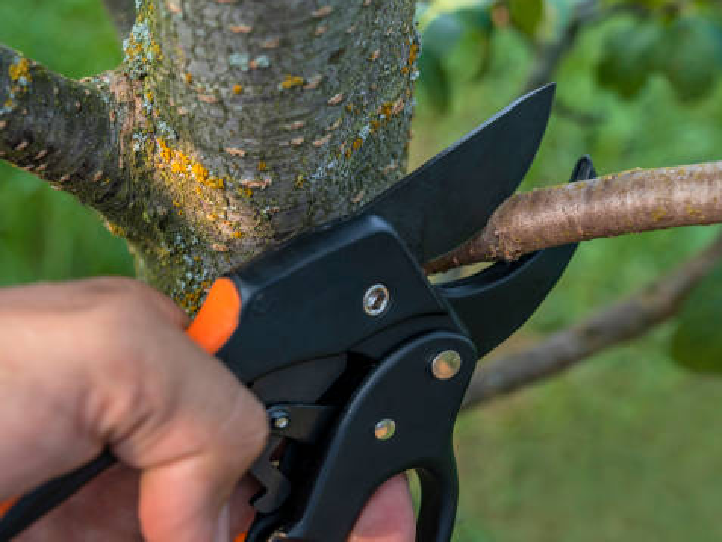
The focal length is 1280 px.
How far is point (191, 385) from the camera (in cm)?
27.5
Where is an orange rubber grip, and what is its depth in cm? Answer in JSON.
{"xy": [217, 317], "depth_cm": 29.4}
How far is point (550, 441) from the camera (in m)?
0.76
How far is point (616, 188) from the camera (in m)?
0.30
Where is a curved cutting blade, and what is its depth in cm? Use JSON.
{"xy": [509, 288], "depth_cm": 33.7}
